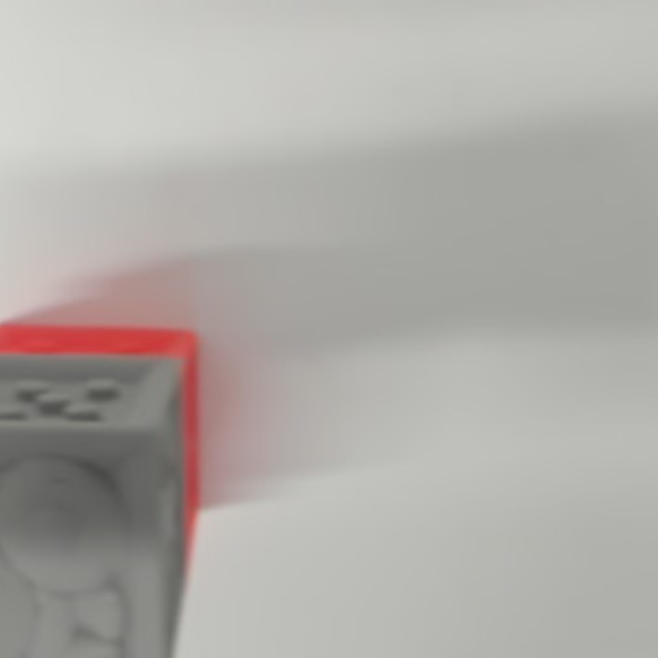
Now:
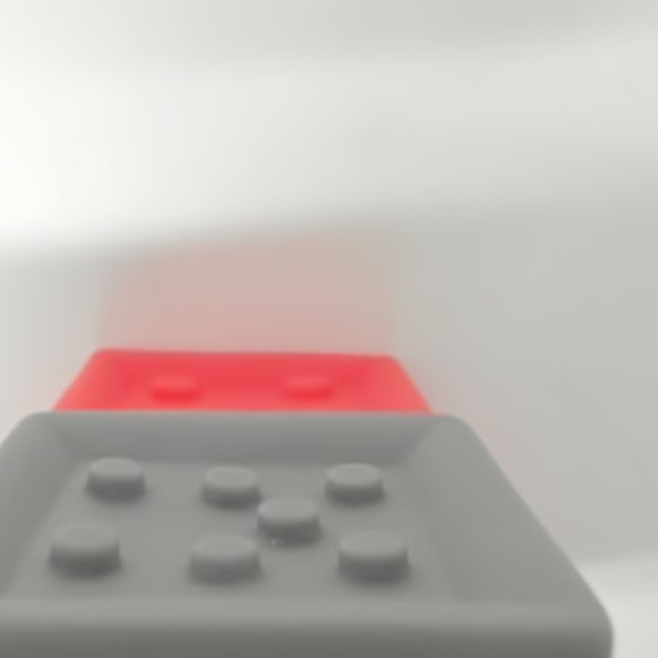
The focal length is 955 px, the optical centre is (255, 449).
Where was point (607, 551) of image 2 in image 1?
[345, 463]
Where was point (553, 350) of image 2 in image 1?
[299, 325]
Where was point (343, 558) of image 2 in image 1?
[65, 413]
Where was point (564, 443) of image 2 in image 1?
[311, 388]
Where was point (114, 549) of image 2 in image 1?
out of view
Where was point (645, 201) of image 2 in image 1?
[351, 227]
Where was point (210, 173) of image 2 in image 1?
[66, 206]
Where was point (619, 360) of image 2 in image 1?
[343, 332]
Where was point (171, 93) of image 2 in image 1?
[38, 154]
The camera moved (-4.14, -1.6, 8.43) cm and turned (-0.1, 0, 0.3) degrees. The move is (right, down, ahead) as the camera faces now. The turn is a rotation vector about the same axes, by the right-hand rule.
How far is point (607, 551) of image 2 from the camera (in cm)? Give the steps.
In image 1: (345, 463)
Lens distortion: small
Without the rotation = (345, 463) rotated by (0.1, 0, -0.3) degrees = (345, 461)
Parallax in x = 345 - 607 = -262 px
Pixels from centre = 345 - 255 = 90 px
Depth = (focal length * move right - pixels from centre * move ahead) / parallax = (955 * (-4.14) - 90 * 8.43) / (-262) = (-3953.7 - 758.7) / (-262) = -4712.4 / (-262) = 18.0 cm
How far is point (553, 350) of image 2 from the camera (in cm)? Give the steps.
In image 1: (299, 325)
Lens distortion: small
Without the rotation = (299, 325) rotated by (0.1, 0, -0.3) degrees = (298, 323)
Parallax in x = 298 - 553 = -255 px
Pixels from centre = 298 - 255 = 43 px
Depth = (focal length * move right - pixels from centre * move ahead) / parallax = (955 * (-4.14) - 43 * 8.43) / (-255) = (-3953.7 - 362.49) / (-255) = -4316.19 / (-255) = 16.9 cm
